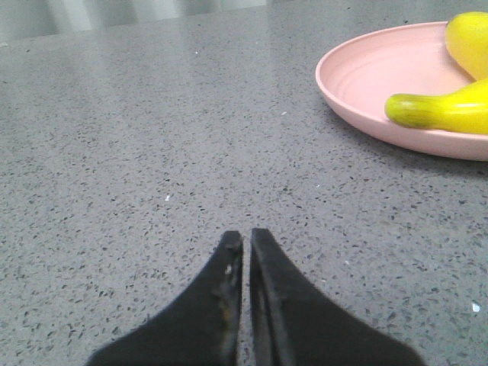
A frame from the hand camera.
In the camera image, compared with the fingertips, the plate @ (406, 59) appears higher.
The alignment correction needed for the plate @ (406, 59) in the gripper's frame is 0.147 metres to the right and 0.044 metres up.
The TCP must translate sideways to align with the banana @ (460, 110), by 0.108 metres to the right.
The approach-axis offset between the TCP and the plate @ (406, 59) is 0.248 metres.
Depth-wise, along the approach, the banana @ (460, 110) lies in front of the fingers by 0.086 metres.
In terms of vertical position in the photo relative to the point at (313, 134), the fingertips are further down.
